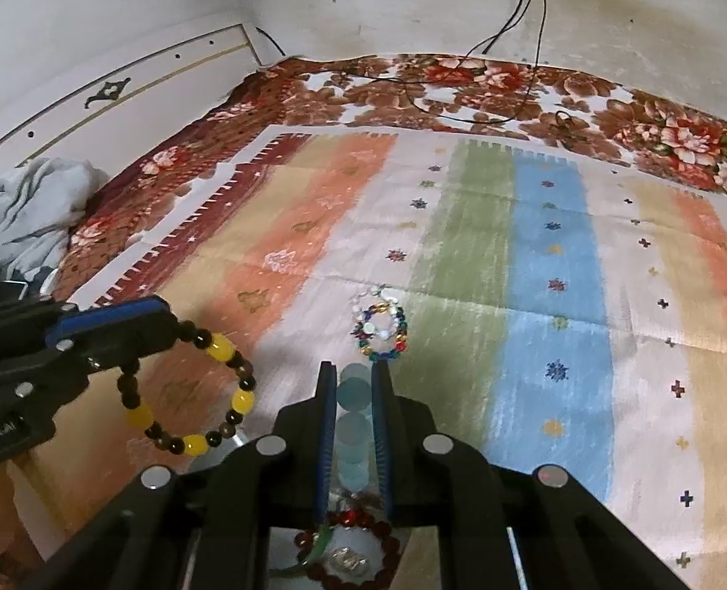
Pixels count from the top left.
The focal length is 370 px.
What's the distance to point column 342, row 560 from the camera position?
It's roughly 21 centimeters from the lens.

Camera distance of point column 497, row 256?
Approximately 42 centimeters.

Can you tell me which is farther away, point column 404, row 400 or point column 69, row 253?
Point column 69, row 253, it's more distant.

Could you tell me how far apart point column 404, row 400 and point column 342, row 560 really are?
About 20 centimeters.

For this image, determine the depth of point column 327, row 262.
Roughly 44 centimeters from the viewpoint.

How far off is point column 322, row 245 from whoever took this picture?
About 46 centimeters from the camera.

Can you tell how far point column 578, row 394 is from the camera?
29 centimeters from the camera.

Roughly how far is point column 327, row 262 from point column 578, row 394 in the actual scene?
About 31 centimeters, straight-line.

